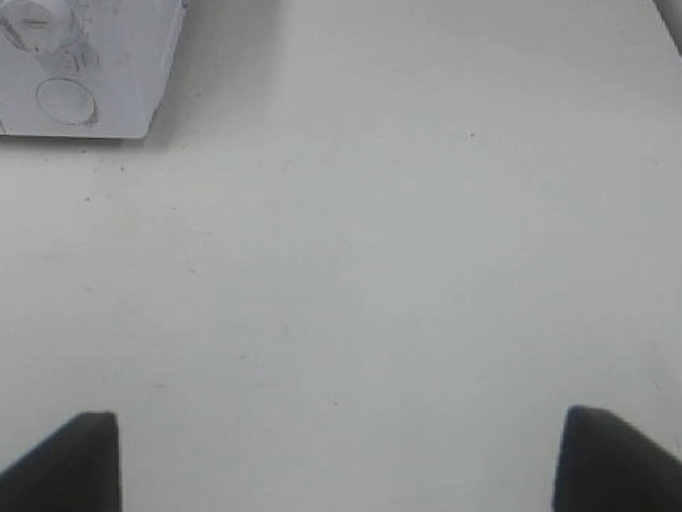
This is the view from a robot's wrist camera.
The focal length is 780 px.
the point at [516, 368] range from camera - 42.4 centimetres
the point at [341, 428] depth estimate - 39.6 centimetres
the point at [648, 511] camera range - 9.2 centimetres
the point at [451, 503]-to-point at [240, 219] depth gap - 12.4 centimetres
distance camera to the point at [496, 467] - 38.4 centimetres
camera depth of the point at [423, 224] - 49.6 centimetres
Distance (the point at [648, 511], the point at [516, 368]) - 33.9 centimetres
